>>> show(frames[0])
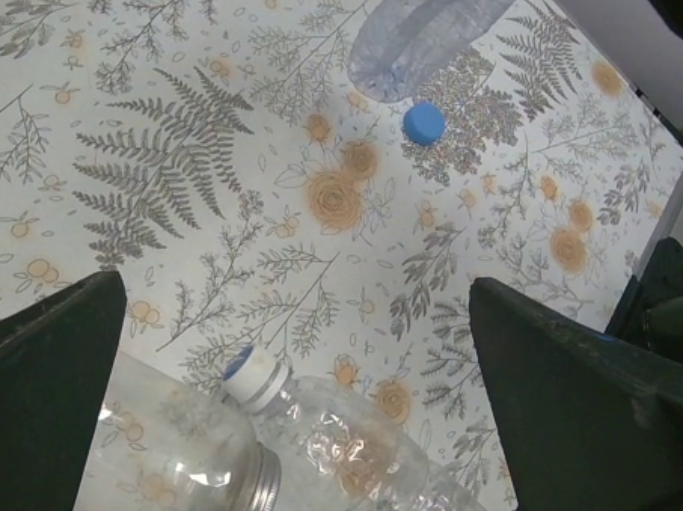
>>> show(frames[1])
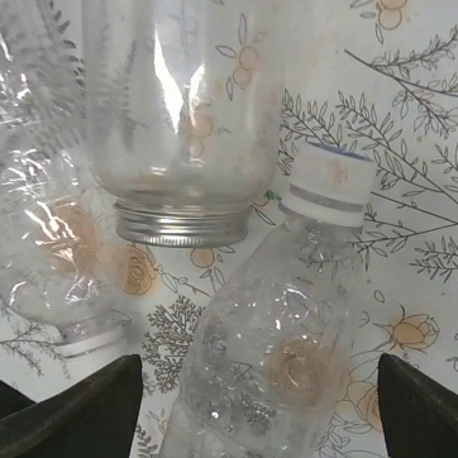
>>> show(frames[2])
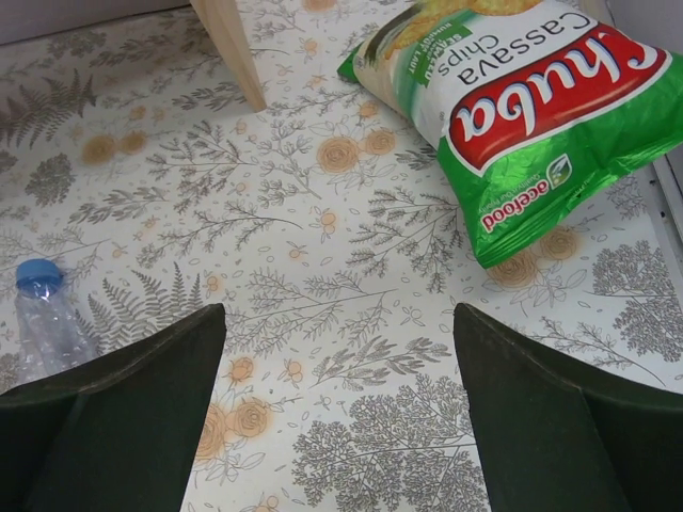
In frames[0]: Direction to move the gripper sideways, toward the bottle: right.
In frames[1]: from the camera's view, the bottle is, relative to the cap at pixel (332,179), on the left.
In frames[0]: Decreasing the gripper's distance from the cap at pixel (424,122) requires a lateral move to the right.
